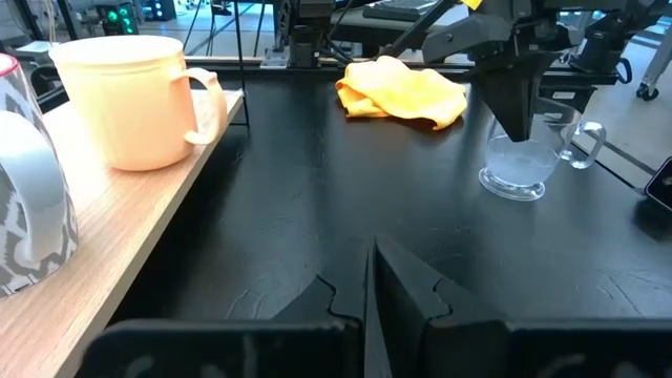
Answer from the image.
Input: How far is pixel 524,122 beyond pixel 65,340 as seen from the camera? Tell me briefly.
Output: Around 12.3 cm deeper.
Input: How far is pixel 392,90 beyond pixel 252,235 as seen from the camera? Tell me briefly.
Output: Around 22.1 cm deeper.
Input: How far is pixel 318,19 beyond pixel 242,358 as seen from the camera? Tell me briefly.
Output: Around 58.1 cm deeper.
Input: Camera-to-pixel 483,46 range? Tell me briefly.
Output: 24.6 cm, roughly.
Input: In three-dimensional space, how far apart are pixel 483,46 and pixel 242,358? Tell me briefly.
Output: Looks like 27.0 cm.
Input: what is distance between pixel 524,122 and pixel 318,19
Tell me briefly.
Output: Close to 46.8 cm.
